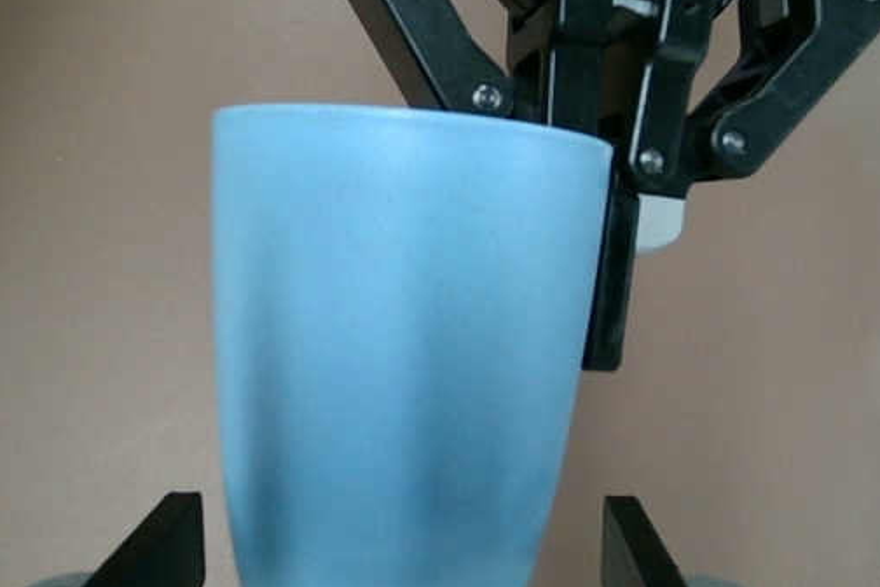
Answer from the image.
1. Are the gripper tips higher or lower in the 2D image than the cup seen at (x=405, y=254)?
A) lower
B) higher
A) lower
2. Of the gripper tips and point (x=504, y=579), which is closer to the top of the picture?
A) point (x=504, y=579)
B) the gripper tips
B) the gripper tips
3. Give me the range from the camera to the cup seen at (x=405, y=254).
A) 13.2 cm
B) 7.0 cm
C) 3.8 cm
A) 13.2 cm
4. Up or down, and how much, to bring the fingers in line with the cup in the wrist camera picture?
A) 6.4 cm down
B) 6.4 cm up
B) 6.4 cm up
